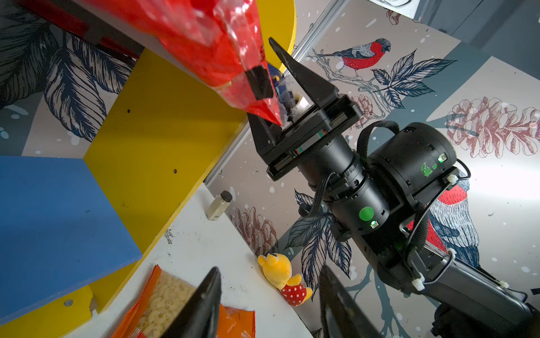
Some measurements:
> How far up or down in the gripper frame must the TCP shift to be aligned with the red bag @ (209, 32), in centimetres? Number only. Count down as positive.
-10
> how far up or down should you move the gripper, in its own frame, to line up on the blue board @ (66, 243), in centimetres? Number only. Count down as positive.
9
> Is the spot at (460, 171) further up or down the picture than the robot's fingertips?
up
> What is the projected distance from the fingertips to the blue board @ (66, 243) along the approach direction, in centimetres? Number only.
10
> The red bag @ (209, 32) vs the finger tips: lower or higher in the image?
higher
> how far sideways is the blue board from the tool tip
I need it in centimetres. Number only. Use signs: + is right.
-24
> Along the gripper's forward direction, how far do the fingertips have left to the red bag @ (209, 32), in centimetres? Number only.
3
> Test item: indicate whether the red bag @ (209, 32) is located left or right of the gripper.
left
